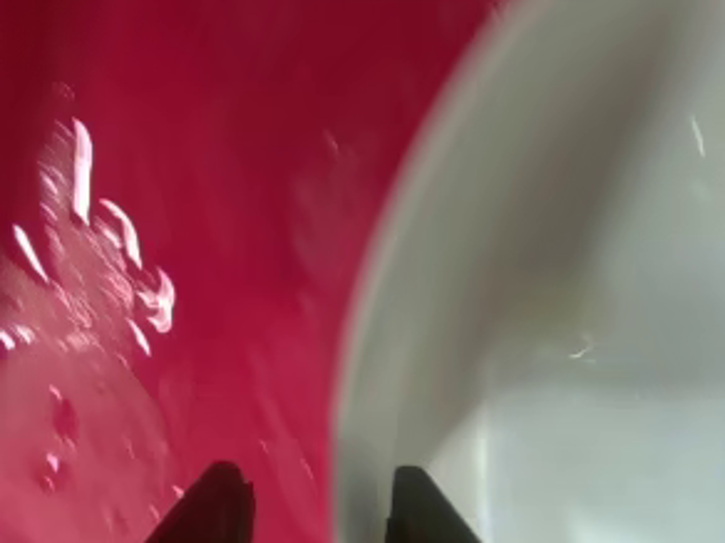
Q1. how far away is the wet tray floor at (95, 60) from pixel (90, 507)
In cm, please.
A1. 7.9cm.

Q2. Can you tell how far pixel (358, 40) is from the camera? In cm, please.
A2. 9.8cm.

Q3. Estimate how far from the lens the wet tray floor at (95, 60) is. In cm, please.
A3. 11.4cm.

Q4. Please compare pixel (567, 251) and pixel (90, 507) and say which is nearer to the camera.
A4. Pixel (567, 251).

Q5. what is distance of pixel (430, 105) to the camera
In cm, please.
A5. 9.9cm.

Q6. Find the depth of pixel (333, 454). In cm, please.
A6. 11.7cm.

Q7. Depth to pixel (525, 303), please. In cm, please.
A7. 10.1cm.

